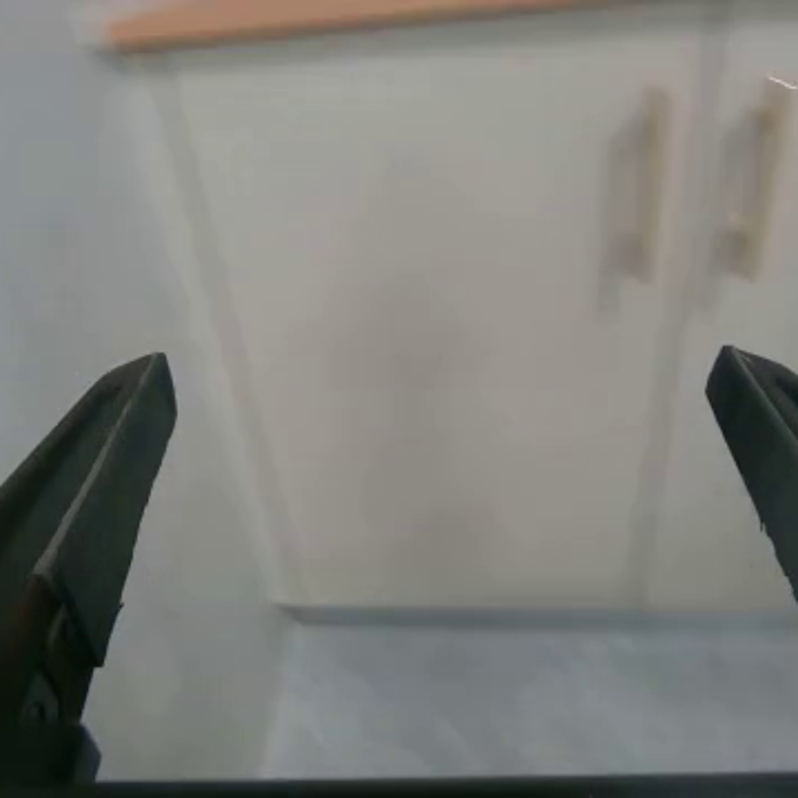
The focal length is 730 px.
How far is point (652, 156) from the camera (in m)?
0.54
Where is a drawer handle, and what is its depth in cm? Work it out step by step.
Position in the image: (772, 114)
Edges: (740, 267), (779, 80)
Size in the image = √((779 − 740)² + (267 − 80)²) = 191 px
Real size ≈ 14.1 cm
Depth = focal length × real size / size in the image = 730 × 14.1 / 191 = 53.9 cm
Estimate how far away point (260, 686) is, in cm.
85.8
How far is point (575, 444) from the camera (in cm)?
71.1
